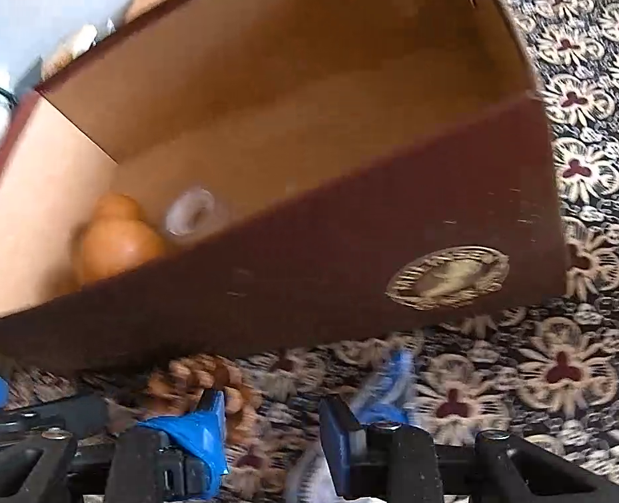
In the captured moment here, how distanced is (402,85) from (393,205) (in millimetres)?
190

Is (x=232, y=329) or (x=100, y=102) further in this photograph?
(x=100, y=102)

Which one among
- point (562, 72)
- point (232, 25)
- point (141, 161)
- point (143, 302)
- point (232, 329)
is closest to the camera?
point (143, 302)

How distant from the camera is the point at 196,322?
0.192m

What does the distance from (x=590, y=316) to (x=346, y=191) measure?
0.127m

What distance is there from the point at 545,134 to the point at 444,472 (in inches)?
3.39

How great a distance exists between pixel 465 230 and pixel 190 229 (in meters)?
0.200

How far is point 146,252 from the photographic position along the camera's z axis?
26.9 centimetres

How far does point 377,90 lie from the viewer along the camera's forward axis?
304 millimetres

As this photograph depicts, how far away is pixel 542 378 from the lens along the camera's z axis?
179 millimetres

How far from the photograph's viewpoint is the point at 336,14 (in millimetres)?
290

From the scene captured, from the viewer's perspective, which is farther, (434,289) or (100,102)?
(100,102)

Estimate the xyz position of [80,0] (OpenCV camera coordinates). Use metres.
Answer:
(-0.358, -0.411, 0.664)

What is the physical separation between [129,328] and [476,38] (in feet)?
0.855

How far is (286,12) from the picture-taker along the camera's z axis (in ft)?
0.952

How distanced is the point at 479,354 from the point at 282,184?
157mm

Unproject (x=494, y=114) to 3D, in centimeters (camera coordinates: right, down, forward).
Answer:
(4.5, -3.3, 11.1)

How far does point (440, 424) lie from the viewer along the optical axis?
0.617 ft

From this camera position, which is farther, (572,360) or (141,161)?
(141,161)

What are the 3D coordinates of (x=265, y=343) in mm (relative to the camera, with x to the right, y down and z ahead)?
(-20, 42, 226)

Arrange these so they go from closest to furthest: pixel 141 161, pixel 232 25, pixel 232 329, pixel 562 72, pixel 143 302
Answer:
1. pixel 143 302
2. pixel 232 329
3. pixel 562 72
4. pixel 232 25
5. pixel 141 161

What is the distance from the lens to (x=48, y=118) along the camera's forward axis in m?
0.337

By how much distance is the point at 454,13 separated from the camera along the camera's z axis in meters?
0.280
